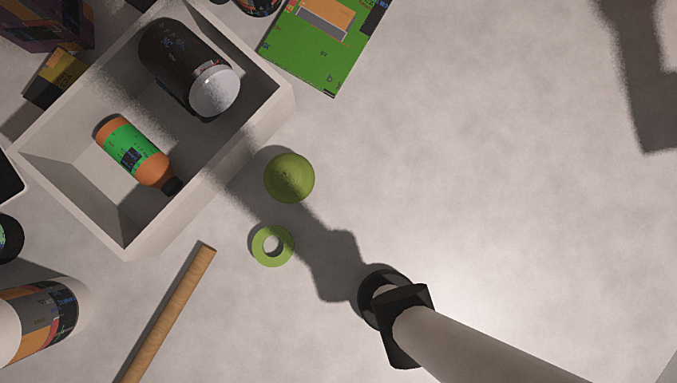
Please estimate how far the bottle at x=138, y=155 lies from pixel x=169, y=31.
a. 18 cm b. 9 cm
a.
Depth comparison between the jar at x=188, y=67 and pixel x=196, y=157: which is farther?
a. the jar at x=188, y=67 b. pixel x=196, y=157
b.
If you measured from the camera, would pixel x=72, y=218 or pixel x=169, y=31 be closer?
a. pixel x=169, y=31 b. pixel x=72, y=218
a.
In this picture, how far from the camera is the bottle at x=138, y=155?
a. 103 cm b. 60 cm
b.
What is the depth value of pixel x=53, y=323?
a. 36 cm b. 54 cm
b.
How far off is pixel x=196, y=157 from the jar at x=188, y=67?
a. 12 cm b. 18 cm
b.
